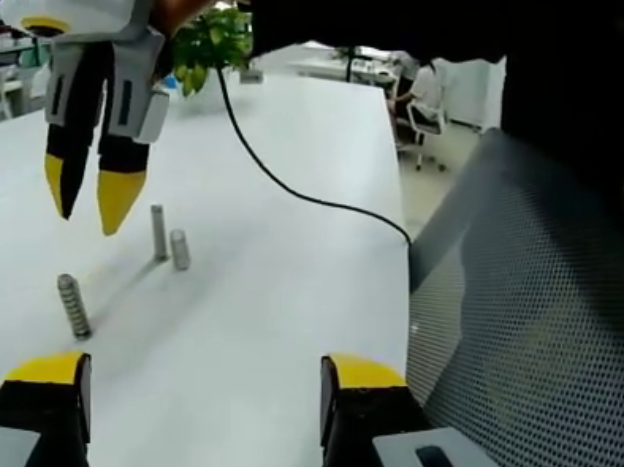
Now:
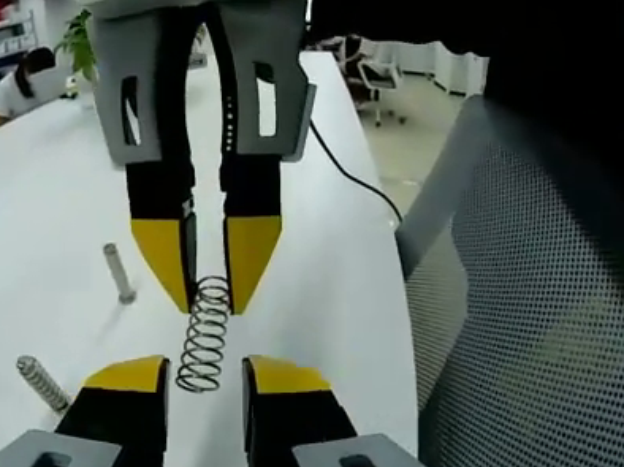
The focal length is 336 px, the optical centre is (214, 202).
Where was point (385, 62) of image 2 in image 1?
[433, 107]
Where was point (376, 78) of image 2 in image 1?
[422, 121]
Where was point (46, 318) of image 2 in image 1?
[83, 264]
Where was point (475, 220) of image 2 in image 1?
[475, 238]
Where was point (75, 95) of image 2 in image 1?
hidden
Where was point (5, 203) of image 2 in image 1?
hidden
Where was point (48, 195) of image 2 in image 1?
hidden
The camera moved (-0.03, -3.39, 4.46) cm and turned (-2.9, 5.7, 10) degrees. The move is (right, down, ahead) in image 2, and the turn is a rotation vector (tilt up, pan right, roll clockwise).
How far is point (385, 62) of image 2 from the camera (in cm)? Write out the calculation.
Same point in image 1: (433, 107)
Lens distortion: too large to triangulate
Estimated depth: about 256.3 cm
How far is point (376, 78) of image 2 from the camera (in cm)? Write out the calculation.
Same point in image 1: (422, 121)
Lens distortion: too large to triangulate
Estimated depth: about 268.3 cm
